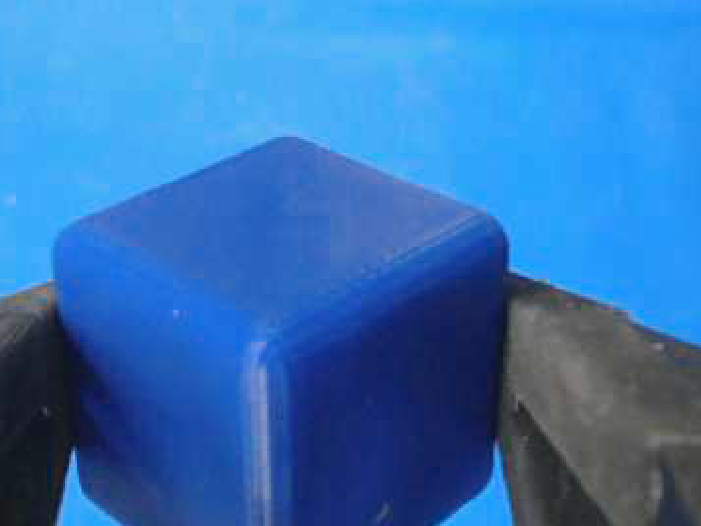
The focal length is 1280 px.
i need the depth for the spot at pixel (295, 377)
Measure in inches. Around 4.3 inches.
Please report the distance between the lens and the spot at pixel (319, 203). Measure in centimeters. About 13.1 centimeters.
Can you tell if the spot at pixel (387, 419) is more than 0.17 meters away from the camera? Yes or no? no
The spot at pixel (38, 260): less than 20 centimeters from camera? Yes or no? no
